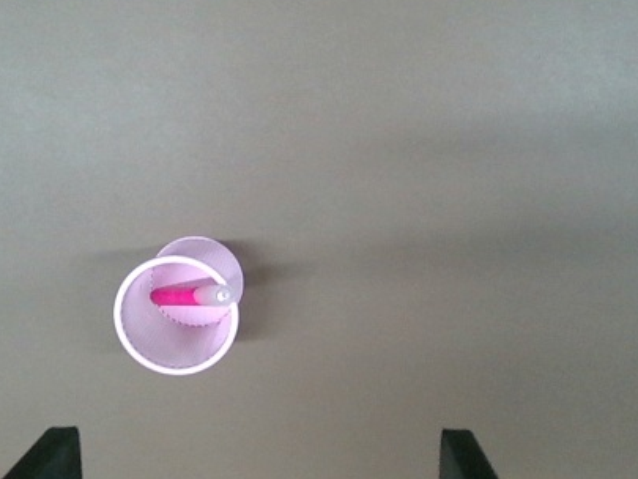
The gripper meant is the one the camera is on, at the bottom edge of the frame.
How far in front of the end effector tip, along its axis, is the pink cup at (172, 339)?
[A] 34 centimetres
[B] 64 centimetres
A
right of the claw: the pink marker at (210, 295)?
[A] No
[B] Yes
A
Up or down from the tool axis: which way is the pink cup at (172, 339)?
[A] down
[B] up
A
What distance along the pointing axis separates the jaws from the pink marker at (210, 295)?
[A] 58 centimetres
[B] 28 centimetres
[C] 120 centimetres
B
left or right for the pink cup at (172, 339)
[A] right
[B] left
B
